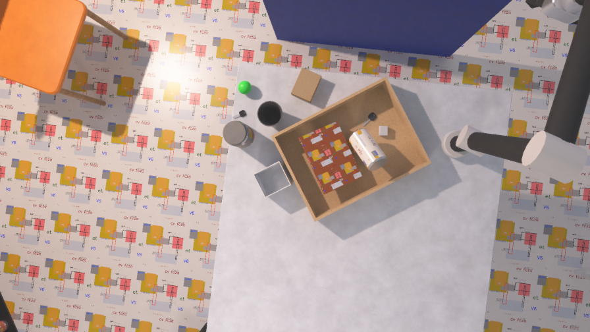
[INFO] the cup at (x=269, y=113) distance from viewpoint: 1.49 m
[INFO] the can at (x=367, y=149) distance from viewpoint: 1.35 m
[INFO] more distant of the ball at (x=244, y=87) / the spot at (x=336, y=46): The spot at (x=336, y=46)
[INFO] the book at (x=330, y=157) depth value: 1.42 m
